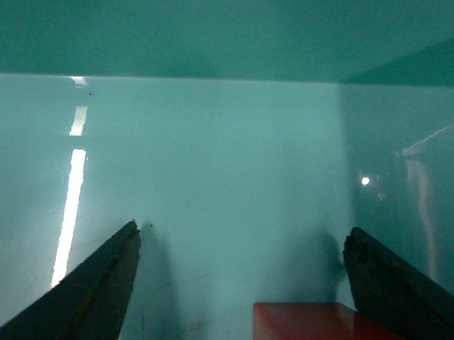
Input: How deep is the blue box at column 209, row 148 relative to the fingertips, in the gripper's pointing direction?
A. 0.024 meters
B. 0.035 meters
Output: A. 0.024 meters
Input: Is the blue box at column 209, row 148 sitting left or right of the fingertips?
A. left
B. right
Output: A. left
